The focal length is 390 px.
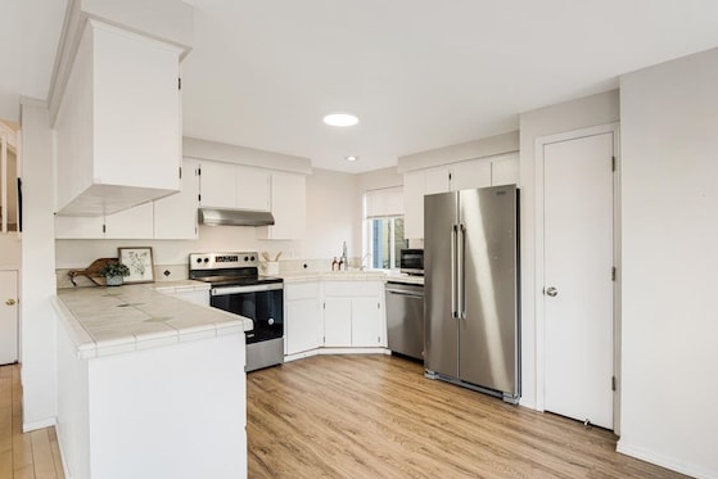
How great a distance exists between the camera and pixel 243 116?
3.27m

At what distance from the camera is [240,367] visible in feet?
5.95

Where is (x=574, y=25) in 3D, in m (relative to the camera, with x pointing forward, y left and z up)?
(1.91, -1.06, 1.05)

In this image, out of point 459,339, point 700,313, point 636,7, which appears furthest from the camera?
point 459,339

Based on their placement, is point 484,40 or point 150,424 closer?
point 150,424

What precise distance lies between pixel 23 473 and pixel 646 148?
410 cm

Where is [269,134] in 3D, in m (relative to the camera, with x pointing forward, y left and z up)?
(3.78, 0.86, 1.00)

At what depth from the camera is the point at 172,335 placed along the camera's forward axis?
1573 millimetres

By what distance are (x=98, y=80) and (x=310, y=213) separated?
12.5 ft

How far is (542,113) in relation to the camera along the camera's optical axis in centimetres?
303

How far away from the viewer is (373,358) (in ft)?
14.5

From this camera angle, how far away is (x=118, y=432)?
1482 mm

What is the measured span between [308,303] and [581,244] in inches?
111

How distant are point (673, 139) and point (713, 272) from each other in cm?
78

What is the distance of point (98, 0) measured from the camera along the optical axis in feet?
4.97

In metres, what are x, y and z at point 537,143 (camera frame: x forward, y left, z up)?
(3.06, -1.40, 0.75)

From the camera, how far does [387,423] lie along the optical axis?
2785mm

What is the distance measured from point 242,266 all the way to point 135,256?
1.08 meters

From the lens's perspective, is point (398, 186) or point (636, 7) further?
point (398, 186)

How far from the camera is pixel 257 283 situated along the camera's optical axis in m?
4.00

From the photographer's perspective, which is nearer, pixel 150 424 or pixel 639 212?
pixel 150 424

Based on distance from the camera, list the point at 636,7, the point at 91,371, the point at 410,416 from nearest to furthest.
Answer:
the point at 91,371
the point at 636,7
the point at 410,416

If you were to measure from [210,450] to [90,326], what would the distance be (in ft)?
2.41
